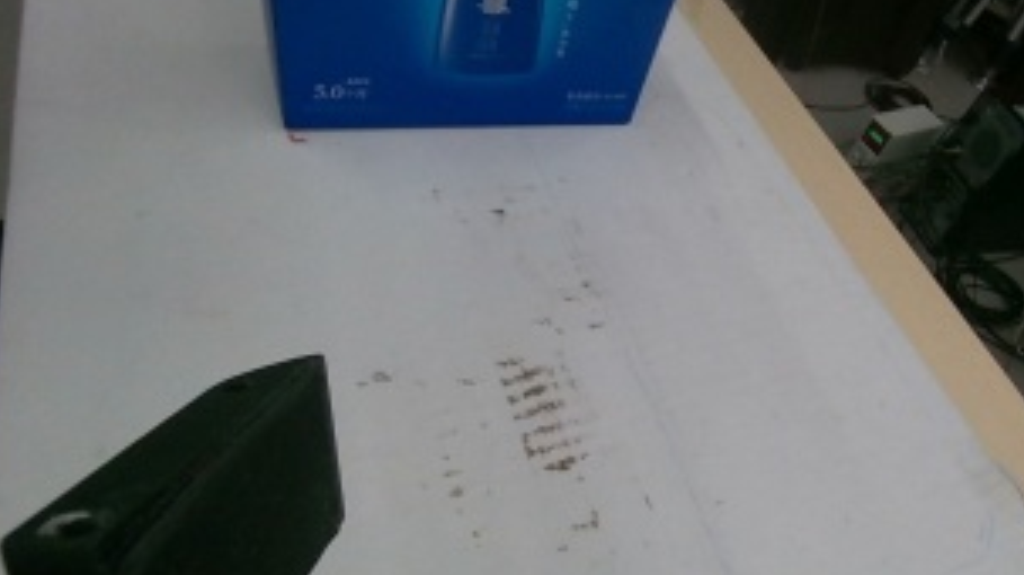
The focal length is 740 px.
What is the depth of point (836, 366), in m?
0.468
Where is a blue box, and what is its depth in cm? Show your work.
Location: (444, 28)
Endpoints: (272, 30), (660, 30)
Apparent size = 660 − 272 = 388 px
Physical size ≈ 24.3 cm
Depth = focal length × physical size ÷ apparent size = 740 × 24.3 ÷ 388 = 46.3 cm
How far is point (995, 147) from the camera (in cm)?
154.6
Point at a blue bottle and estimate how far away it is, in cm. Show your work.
Location: (488, 42)
Endpoints: (447, 3), (542, 3)
Apparent size = 542 − 447 = 95 px
Physical size ≈ 5.8 cm
Depth = focal length × physical size ÷ apparent size = 740 × 5.8 ÷ 95 = 45.2 cm
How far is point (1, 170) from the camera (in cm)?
117.1
